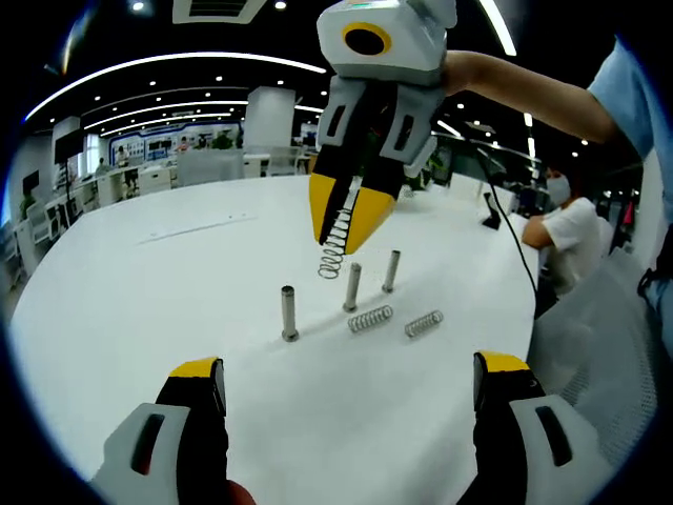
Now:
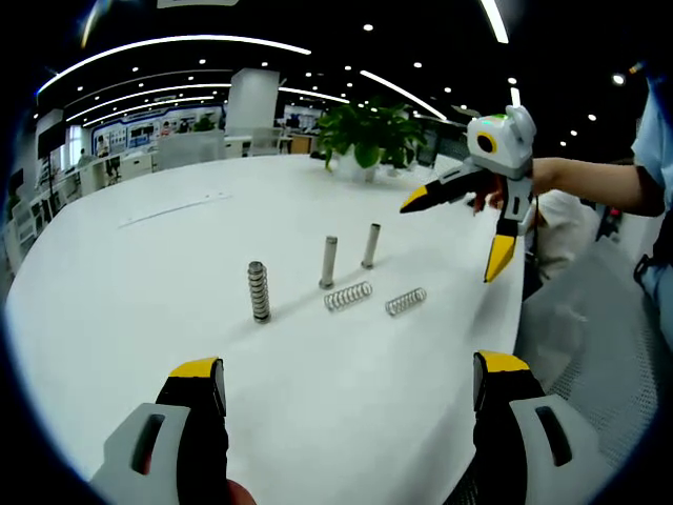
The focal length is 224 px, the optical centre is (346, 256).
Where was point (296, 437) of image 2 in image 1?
[319, 448]
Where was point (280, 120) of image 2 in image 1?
[297, 138]
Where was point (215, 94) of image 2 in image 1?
[232, 111]
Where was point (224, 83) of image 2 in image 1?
[241, 101]
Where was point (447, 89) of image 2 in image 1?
[460, 106]
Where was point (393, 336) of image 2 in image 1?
[412, 356]
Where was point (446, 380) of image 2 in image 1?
[460, 397]
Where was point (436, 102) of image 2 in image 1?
[450, 119]
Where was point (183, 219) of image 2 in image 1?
[206, 238]
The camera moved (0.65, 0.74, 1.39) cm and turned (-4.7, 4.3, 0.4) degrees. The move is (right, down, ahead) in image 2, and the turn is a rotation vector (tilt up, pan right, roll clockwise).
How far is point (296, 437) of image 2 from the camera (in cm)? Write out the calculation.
In image 1: (319, 448)
Lens distortion: too large to triangulate
Estimated depth ~ 10.8 cm
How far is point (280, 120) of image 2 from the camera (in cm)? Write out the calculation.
In image 1: (297, 138)
Lens distortion: too large to triangulate
Estimated depth ~ 497.2 cm
